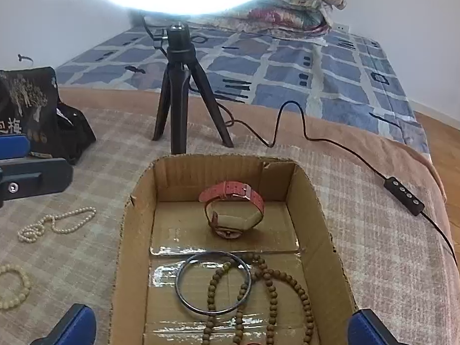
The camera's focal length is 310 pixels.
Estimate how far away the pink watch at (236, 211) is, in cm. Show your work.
Actual span: about 5.9 cm
Edges: (217, 183), (248, 230)
Span in pixels = sqrt((248 - 217)^2 + (230 - 183)^2) = 56 px
Depth = focal length * actual span / span in pixels = 310 * 5.9 / 56 = 32.7 cm
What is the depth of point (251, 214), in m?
0.31
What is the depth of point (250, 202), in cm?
31.6
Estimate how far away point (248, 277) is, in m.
0.29
